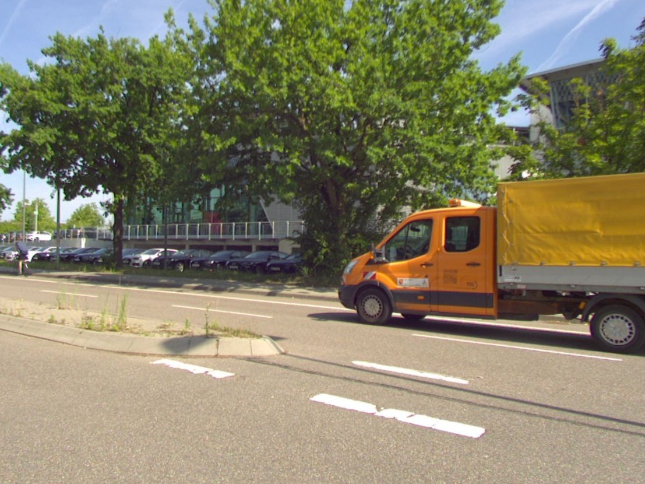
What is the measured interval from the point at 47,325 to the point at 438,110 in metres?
14.6

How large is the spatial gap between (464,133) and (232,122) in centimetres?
784

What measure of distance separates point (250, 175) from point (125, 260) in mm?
12235

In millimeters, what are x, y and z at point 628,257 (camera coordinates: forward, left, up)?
(8886, -4248, -204)

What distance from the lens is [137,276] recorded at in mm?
25843

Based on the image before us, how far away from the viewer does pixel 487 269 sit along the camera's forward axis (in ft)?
32.9

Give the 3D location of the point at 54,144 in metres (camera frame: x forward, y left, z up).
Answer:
(23.51, 11.46, 4.06)

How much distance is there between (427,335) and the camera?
1026 centimetres

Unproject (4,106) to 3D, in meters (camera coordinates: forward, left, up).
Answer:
(25.87, 15.17, 6.29)

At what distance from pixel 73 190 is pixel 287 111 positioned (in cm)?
1544

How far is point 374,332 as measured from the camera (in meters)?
10.3

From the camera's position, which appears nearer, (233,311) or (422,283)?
(422,283)

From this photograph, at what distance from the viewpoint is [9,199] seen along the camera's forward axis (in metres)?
40.0

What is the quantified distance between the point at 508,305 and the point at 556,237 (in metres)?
1.29

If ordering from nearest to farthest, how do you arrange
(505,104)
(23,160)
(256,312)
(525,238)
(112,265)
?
(525,238)
(256,312)
(505,104)
(23,160)
(112,265)

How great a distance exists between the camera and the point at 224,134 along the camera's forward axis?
61.9 feet

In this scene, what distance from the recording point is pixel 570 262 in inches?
365

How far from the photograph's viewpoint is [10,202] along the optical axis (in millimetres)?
40065

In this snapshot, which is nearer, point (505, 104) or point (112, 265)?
point (505, 104)

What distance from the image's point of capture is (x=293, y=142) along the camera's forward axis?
1918cm

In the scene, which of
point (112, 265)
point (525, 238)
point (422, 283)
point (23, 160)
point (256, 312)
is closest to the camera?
point (525, 238)

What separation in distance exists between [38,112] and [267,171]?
10.5 meters

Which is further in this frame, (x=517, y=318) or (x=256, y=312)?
(x=256, y=312)
